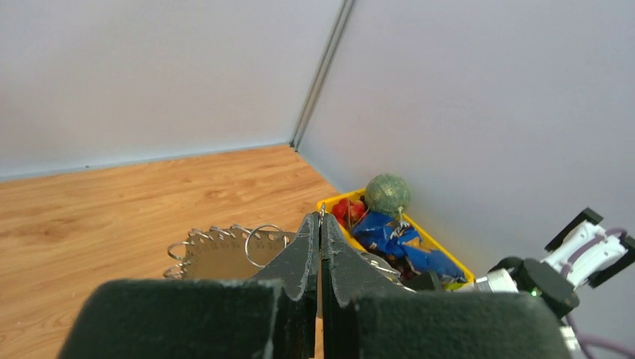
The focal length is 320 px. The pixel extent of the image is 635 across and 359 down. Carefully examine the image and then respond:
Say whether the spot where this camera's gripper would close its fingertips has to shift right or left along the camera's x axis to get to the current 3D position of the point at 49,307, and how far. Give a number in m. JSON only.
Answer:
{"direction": "left", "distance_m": 0.394}

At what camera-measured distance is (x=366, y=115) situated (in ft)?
3.127

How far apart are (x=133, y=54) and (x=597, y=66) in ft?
2.921

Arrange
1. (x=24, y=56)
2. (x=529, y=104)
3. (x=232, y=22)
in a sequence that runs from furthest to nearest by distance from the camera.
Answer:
1. (x=232, y=22)
2. (x=529, y=104)
3. (x=24, y=56)

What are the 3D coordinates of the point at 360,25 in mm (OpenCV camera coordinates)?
(105, -446, 912)

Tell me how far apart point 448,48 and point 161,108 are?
691 millimetres

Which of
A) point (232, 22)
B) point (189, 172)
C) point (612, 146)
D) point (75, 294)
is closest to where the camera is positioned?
point (75, 294)

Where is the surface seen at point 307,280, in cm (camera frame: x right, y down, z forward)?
(-0.4, 2.3, 7.7)

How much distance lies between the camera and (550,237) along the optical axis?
0.698 metres

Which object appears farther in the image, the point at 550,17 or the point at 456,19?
the point at 456,19

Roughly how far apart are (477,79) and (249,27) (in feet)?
1.796

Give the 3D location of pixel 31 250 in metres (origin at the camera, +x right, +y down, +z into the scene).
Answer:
(-0.470, 0.110, 0.515)

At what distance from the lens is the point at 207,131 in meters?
0.873

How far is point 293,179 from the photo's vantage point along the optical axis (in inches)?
37.54

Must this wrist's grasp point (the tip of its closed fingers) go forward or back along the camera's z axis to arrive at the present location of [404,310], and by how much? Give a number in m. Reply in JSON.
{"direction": "back", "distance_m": 0.117}

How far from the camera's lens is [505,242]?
76.0cm

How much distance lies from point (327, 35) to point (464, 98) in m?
0.441

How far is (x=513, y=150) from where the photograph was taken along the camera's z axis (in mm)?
717

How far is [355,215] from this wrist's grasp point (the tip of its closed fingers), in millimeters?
661

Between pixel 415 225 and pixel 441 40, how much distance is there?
0.475m

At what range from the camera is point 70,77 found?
0.589m

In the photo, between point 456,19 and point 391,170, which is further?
point 391,170

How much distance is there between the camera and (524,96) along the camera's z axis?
68.4 cm

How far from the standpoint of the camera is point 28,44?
0.523 m

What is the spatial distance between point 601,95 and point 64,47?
0.978m

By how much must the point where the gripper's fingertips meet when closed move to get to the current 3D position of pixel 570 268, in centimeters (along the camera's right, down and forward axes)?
(33.3, 9.8, 27.9)

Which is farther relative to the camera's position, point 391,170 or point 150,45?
point 391,170
